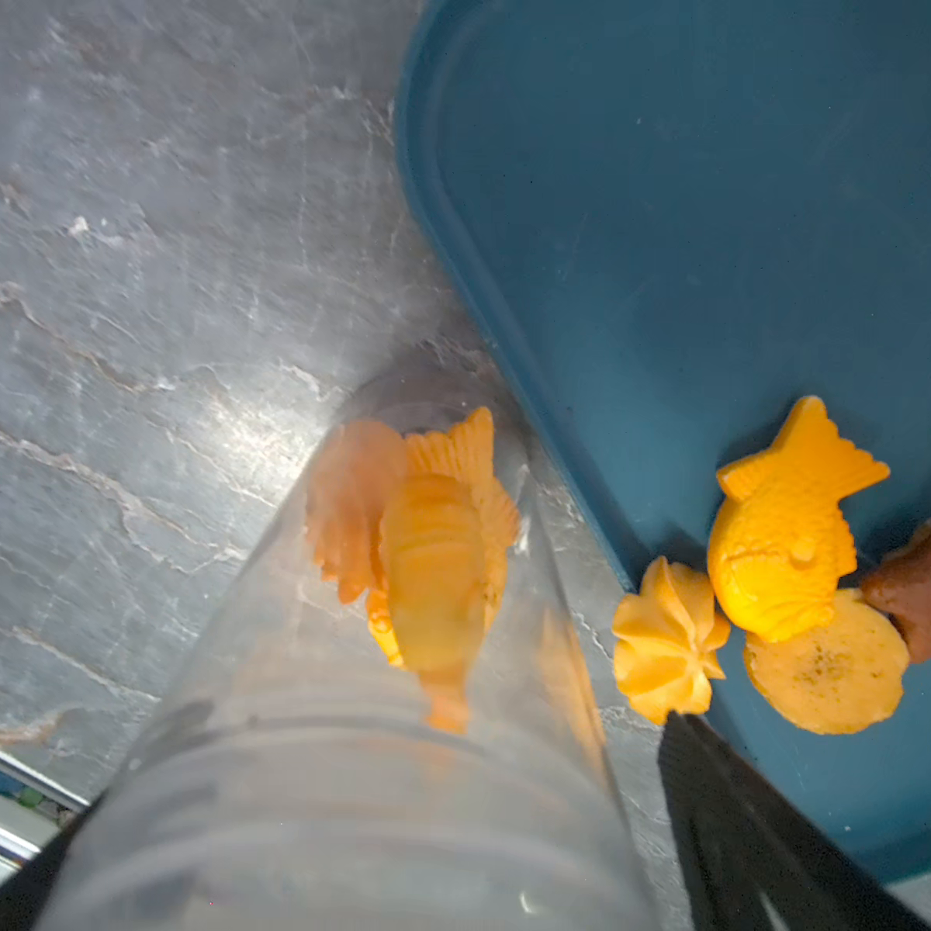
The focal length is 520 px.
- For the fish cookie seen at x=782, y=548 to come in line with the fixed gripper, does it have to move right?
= No.
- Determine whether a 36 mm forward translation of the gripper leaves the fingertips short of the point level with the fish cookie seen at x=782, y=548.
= Yes.
